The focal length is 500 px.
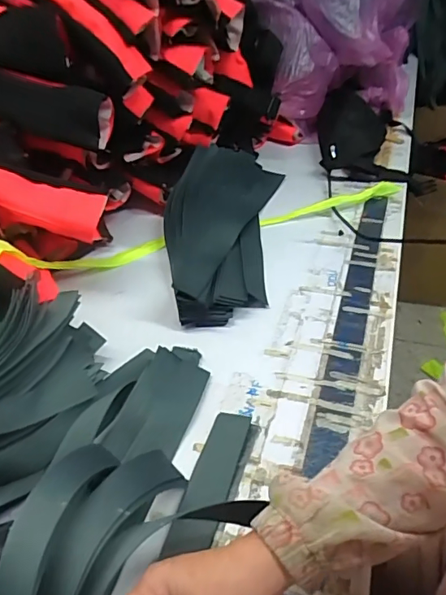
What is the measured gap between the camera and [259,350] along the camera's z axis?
2.069ft

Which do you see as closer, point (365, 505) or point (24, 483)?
point (365, 505)

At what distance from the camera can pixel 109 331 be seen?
64.2cm

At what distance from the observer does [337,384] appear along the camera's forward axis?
582 millimetres

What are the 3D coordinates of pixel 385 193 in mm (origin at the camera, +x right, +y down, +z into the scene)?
(292, -188, 896)

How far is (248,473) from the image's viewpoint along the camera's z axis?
503 millimetres

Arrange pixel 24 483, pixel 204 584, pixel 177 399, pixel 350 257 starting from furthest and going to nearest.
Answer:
pixel 350 257, pixel 177 399, pixel 24 483, pixel 204 584

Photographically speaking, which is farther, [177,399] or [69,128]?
[69,128]

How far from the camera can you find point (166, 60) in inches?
31.13

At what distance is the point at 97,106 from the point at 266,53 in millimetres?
393

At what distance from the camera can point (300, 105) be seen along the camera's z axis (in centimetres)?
105.7

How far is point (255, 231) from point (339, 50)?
1.843 feet

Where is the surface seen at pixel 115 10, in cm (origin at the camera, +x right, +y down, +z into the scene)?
(-15.5, -41.4, 71.4)

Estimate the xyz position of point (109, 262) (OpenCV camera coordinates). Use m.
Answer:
(-0.176, -0.055, 0.766)

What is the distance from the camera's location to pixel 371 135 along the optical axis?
1.053 m

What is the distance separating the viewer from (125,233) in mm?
839

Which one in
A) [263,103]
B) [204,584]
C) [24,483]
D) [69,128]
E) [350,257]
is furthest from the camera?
[263,103]

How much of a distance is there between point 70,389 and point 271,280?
0.324 metres

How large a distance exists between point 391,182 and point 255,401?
557mm

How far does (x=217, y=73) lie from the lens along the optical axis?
2.856ft

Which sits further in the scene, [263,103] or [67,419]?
[263,103]

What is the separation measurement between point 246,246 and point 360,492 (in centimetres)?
46.8

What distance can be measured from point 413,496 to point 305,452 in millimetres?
168
